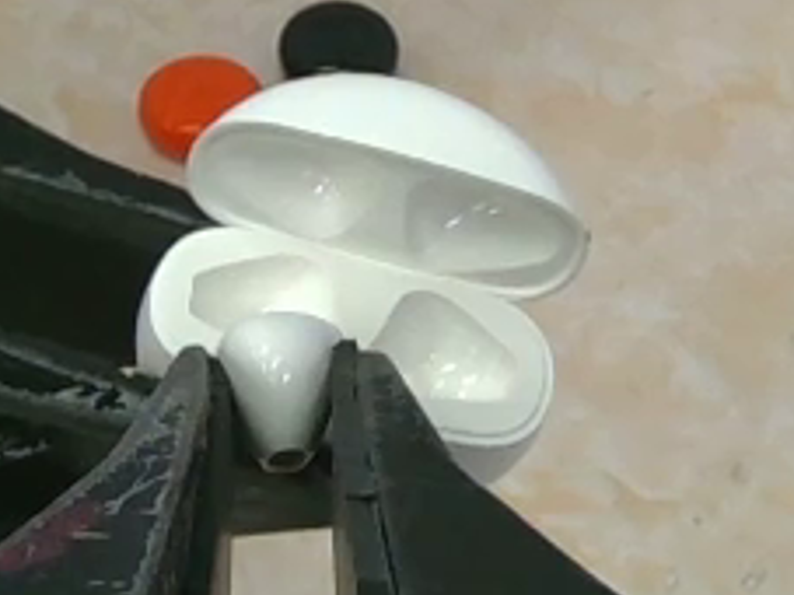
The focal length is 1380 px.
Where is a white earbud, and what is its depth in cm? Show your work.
Pixel: (288, 365)
Edge pixels: (254, 454), (286, 314)
Span in the image = √((286 - 254)² + (454 - 314)²) = 144 px
Physical span ≈ 1.5 cm
Depth = focal length × physical span / span in the image = 1380 × 1.5 / 144 = 14.4 cm
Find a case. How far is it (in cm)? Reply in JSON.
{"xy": [442, 355], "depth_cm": 15.9}
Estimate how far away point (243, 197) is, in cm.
16.0
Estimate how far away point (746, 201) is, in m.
0.527
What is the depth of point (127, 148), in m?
0.538
